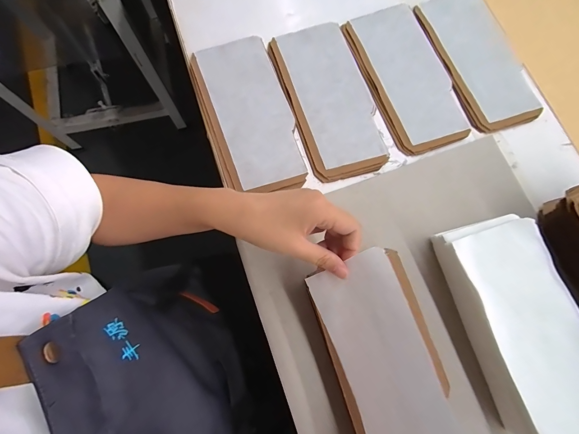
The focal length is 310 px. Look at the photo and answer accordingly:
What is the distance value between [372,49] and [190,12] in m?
0.269

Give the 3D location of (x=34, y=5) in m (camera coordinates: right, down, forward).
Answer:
(-0.836, -0.693, 1.016)

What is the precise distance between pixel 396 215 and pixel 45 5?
1319 millimetres

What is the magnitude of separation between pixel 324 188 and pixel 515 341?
250 millimetres

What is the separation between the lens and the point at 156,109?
105.7 centimetres

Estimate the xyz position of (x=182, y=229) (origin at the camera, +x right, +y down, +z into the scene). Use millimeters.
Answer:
(-117, 14, 341)

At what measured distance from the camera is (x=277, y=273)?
0.359 meters

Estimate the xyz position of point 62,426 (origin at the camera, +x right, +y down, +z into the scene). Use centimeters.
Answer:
(-15.1, 13.9, 20.6)

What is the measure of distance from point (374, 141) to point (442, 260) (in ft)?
0.561

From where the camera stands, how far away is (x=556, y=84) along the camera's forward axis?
449mm

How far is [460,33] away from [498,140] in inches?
6.92

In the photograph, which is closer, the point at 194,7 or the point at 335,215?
the point at 335,215

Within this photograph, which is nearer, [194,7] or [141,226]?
[141,226]

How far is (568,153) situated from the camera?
0.412m

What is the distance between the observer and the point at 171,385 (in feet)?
0.934

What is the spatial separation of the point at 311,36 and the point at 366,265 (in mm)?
348

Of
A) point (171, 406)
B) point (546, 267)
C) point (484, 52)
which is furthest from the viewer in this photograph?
point (484, 52)

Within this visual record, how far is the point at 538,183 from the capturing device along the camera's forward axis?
0.398m

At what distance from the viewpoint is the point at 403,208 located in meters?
0.404

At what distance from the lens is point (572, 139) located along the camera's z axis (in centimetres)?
41.9

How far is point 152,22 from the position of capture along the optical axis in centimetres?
111.8

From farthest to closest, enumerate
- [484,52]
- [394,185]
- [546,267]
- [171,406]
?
[484,52], [394,185], [546,267], [171,406]

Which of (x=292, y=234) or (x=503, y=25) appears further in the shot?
(x=503, y=25)
